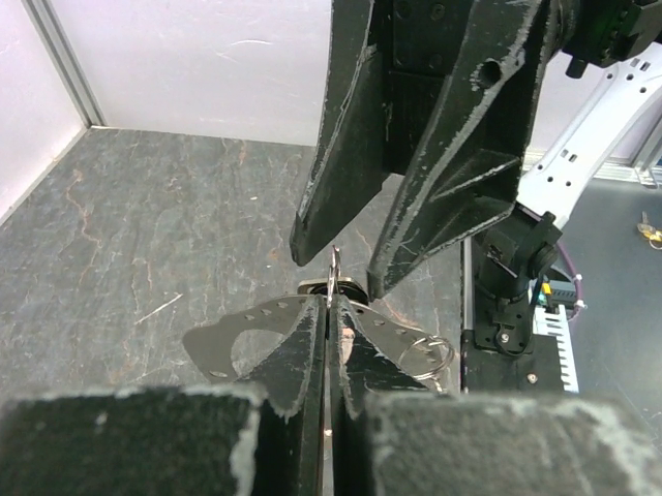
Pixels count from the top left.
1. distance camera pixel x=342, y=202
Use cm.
18.0 centimeters
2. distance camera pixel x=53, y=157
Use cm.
79.7 centimeters
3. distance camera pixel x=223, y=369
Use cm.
52.4 centimeters
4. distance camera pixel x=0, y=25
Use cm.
68.3 centimeters
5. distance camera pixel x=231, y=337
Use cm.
54.9 centimeters
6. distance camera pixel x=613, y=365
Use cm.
52.0 centimeters
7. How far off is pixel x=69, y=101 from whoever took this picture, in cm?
84.0 centimeters
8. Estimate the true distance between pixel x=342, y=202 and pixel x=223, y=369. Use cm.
40.2 centimeters
